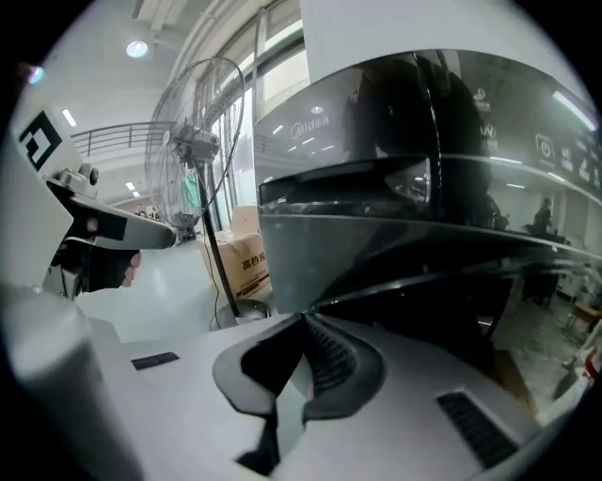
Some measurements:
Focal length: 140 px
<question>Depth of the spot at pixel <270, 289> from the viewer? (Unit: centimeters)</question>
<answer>123.9 cm</answer>
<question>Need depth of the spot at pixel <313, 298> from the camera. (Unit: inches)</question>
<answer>6.9 in</answer>
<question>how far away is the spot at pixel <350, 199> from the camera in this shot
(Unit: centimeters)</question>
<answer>11.0 cm</answer>
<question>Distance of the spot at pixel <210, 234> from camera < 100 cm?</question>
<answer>Yes</answer>
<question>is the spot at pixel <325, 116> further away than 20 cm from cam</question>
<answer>No</answer>
